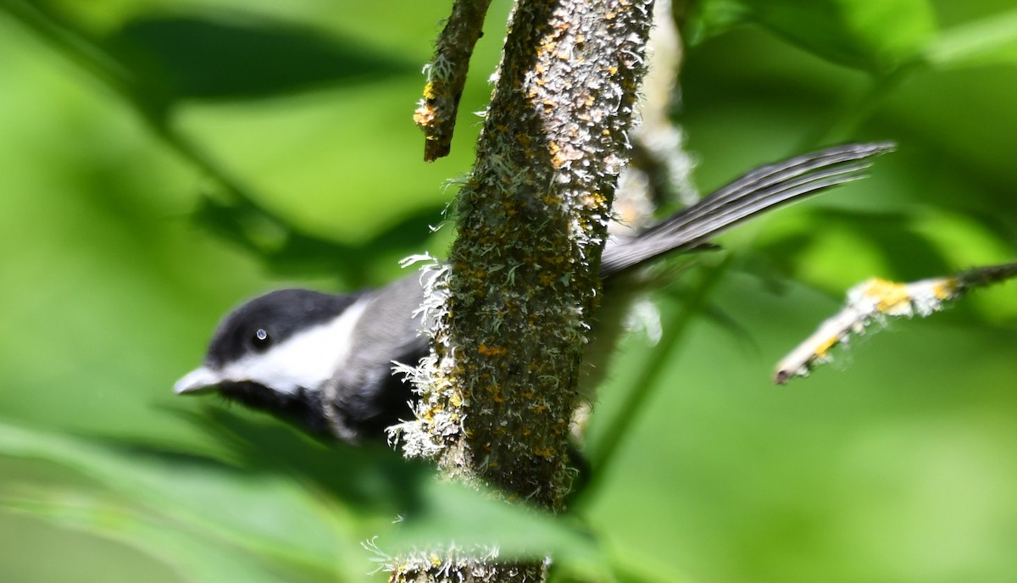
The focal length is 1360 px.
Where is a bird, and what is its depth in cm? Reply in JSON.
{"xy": [382, 324], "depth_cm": 22.7}
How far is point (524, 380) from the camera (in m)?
0.156
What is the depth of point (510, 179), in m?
0.157
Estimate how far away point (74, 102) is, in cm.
30.4
